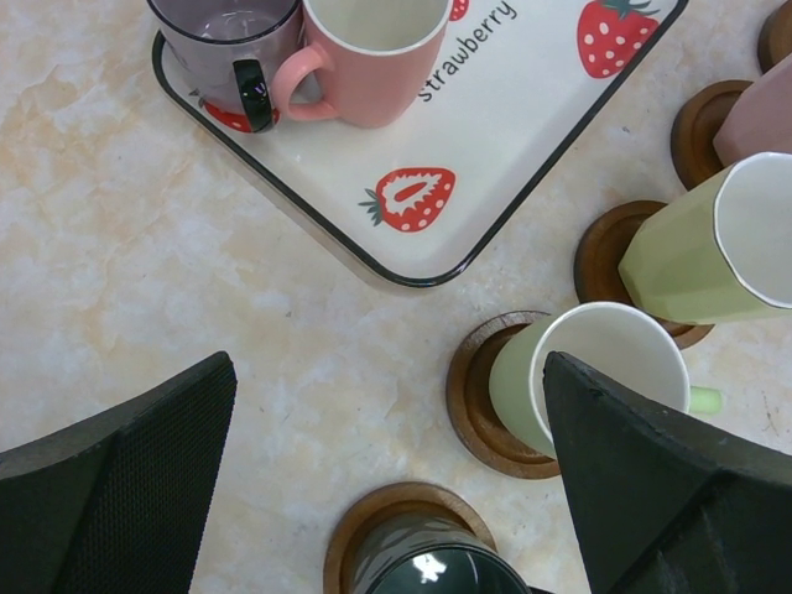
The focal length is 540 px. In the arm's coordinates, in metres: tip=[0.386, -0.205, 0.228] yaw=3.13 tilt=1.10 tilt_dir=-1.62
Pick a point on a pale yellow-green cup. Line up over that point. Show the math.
Pale yellow-green cup: at (753, 250)
Spot straight below the gripper: (368, 397)
Error right in the picture ≈ 0.222 m
Error up in the picture ≈ 0.082 m
Picture right, in the arm's axes = (cos(yaw), sin(yaw)) = (cos(3.13), sin(3.13)) = (-1.000, 0.012)
Picture up, in the arm's axes = (-sin(yaw), cos(yaw)) = (-0.012, -1.000)
Move = error right × picture right + error up × picture up = 0.222 × (-1.000, 0.012) + 0.082 × (-0.012, -1.000) = (-0.223, -0.079) m
New position = tip + move = (0.386, -0.205) + (-0.223, -0.079) = (0.163, -0.284) m
Length of the move = √((-0.223)² + (-0.079)²) = 0.237 m
Lined up before moving (within 0.02 m)? 0.237 ≥ 0.02, so no
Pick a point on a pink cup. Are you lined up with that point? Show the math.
Pink cup: at (381, 79)
Spot straight below the gripper: (368, 397)
Error right in the picture ≈ 0.004 m
Error up in the picture ≈ 0.173 m
Picture right, in the arm's axes = (cos(yaw), sin(yaw)) = (cos(3.13), sin(3.13)) = (-1.000, 0.012)
Picture up, in the arm's axes = (-sin(yaw), cos(yaw)) = (-0.012, -1.000)
Move = error right × picture right + error up × picture up = 0.004 × (-1.000, 0.012) + 0.173 × (-0.012, -1.000) = (-0.006, -0.173) m
New position = tip + move = (0.386, -0.205) + (-0.006, -0.173) = (0.380, -0.378) m
Length of the move = √((-0.006)² + (-0.173)²) = 0.173 m
Lined up (within 0.02 m)? 0.173 ≥ 0.02, so no
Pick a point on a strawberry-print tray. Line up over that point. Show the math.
Strawberry-print tray: at (411, 188)
Spot straight below the gripper: (368, 397)
Error right in the picture ≈ 0.028 m
Error up in the picture ≈ 0.143 m
Picture right, in the arm's axes = (cos(yaw), sin(yaw)) = (cos(3.13), sin(3.13)) = (-1.000, 0.012)
Picture up, in the arm's axes = (-sin(yaw), cos(yaw)) = (-0.012, -1.000)
Move = error right × picture right + error up × picture up = 0.028 × (-1.000, 0.012) + 0.143 × (-0.012, -1.000) = (-0.030, -0.143) m
New position = tip + move = (0.386, -0.205) + (-0.030, -0.143) = (0.356, -0.348) m
Length of the move = √((-0.030)² + (-0.143)²) = 0.146 m
Lined up before moving (within 0.02 m)? 0.146 ≥ 0.02, so no
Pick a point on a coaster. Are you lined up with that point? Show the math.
Coaster: at (610, 232)
Spot straight below the gripper: (368, 397)
Error right in the picture ≈ 0.170 m
Error up in the picture ≈ 0.115 m
Picture right, in the arm's axes = (cos(yaw), sin(yaw)) = (cos(3.13), sin(3.13)) = (-1.000, 0.012)
Picture up, in the arm's axes = (-sin(yaw), cos(yaw)) = (-0.012, -1.000)
Move = error right × picture right + error up × picture up = 0.170 × (-1.000, 0.012) + 0.115 × (-0.012, -1.000) = (-0.171, -0.113) m
New position = tip + move = (0.386, -0.205) + (-0.171, -0.113) = (0.215, -0.318) m
Length of the move = √((-0.171)² + (-0.113)²) = 0.205 m
Lined up (within 0.02 m)? 0.205 ≥ 0.02, so no
